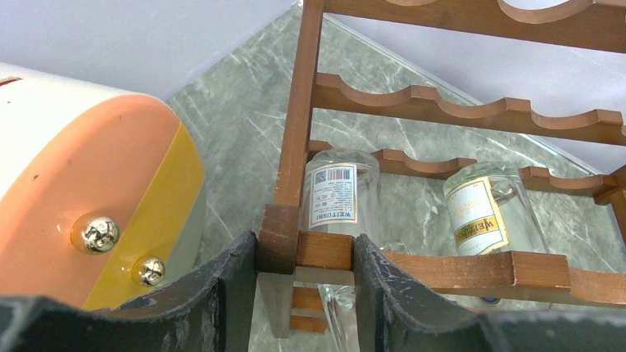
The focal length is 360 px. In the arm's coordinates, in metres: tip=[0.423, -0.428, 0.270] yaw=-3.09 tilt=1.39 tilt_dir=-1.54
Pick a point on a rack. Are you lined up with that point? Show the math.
Rack: at (306, 257)
Spot straight below the gripper: (307, 240)
Offset right in the picture ~ 0.000 m
Offset up in the picture ~ -0.010 m
Picture right, in the arm's axes = (cos(yaw), sin(yaw)) = (cos(-3.09), sin(-3.09)) = (-0.999, -0.052)
Picture up, in the arm's axes = (-sin(yaw), cos(yaw)) = (0.052, -0.999)
Move = offset right * picture right + offset up * picture up = 0.000 * (-0.999, -0.052) + (-0.010) * (0.052, -0.999) = (-0.001, 0.010) m
New position = tip + move = (0.423, -0.428) + (-0.001, 0.010) = (0.422, -0.418) m
Distance to move = sqrt((-0.001)**2 + 0.010**2) = 0.010 m
Lined up (within 0.02 m)? 0.010 < 0.02, so yes
